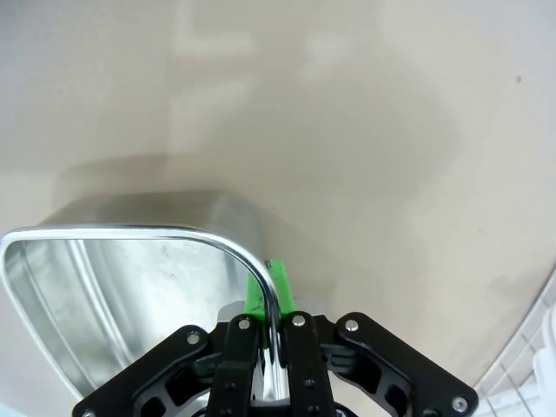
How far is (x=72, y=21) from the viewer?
0.345 feet

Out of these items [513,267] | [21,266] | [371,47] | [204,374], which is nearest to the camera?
[204,374]

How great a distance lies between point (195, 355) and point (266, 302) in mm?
38

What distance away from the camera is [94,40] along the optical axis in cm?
11.1

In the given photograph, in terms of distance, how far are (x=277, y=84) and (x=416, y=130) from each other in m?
0.065

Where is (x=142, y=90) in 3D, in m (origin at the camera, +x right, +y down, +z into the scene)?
(-0.059, -0.054, 0.123)

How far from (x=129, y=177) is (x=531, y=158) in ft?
0.699

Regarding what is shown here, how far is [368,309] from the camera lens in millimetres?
179

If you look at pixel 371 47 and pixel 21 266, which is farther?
pixel 21 266

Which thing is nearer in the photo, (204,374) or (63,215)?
(204,374)

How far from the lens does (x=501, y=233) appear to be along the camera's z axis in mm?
155

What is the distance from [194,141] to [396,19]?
4.06 inches

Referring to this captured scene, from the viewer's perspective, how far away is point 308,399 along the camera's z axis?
0.071m

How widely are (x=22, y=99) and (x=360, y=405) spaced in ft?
1.072

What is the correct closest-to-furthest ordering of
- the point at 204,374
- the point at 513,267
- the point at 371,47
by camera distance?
the point at 204,374 < the point at 371,47 < the point at 513,267

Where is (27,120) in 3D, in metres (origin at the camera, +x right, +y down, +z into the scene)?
(-0.134, -0.050, 0.125)

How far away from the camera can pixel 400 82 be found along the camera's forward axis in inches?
4.78

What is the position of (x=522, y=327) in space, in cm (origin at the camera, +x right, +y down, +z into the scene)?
(20.2, 9.3, 19.3)

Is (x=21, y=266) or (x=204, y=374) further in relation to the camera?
(x=21, y=266)

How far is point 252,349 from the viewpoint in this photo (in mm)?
93

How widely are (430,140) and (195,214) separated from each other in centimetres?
11.2

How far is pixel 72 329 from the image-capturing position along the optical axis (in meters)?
0.165

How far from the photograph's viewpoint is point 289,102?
127 millimetres
